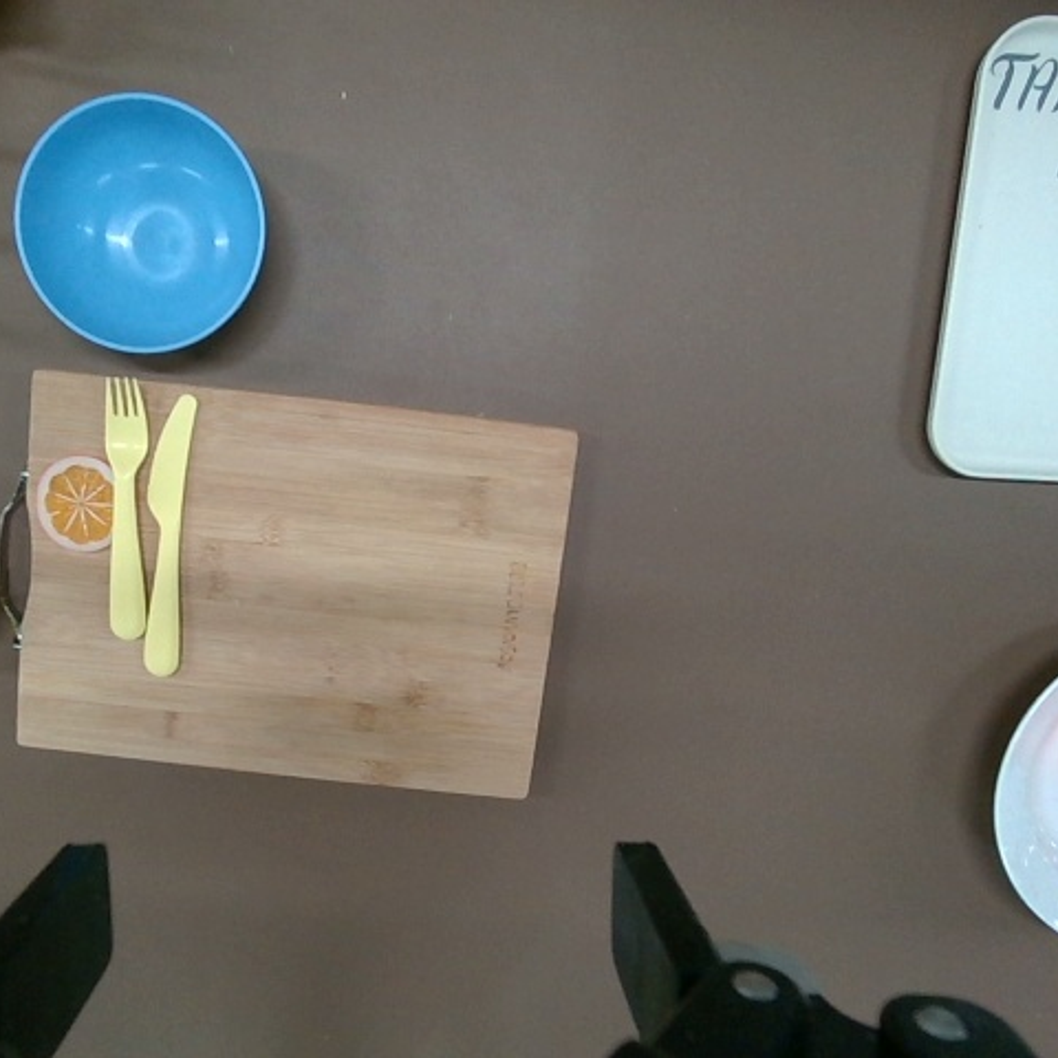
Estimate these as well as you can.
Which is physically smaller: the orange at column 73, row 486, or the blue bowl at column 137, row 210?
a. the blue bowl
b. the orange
b. the orange

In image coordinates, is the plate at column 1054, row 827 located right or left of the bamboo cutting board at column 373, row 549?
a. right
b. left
a. right

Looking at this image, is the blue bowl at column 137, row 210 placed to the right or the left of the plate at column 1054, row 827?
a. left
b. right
a. left

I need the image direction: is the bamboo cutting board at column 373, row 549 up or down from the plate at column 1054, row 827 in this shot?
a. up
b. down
a. up

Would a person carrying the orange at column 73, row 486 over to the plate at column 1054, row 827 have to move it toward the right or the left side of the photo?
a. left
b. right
b. right

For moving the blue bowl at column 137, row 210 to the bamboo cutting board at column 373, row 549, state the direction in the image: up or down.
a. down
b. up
a. down

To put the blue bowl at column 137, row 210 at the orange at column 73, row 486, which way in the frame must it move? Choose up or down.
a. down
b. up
a. down

